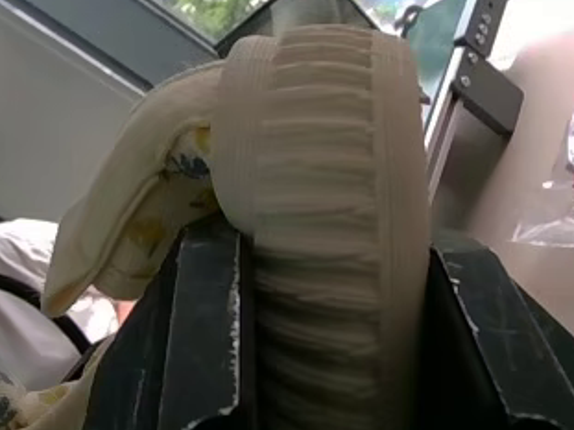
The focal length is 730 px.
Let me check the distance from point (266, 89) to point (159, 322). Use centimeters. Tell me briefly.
Best guess: 3.1 cm.
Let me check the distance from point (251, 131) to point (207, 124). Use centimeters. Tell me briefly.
Best guess: 0.9 cm.
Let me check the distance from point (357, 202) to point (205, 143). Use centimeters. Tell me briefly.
Best guess: 2.3 cm.
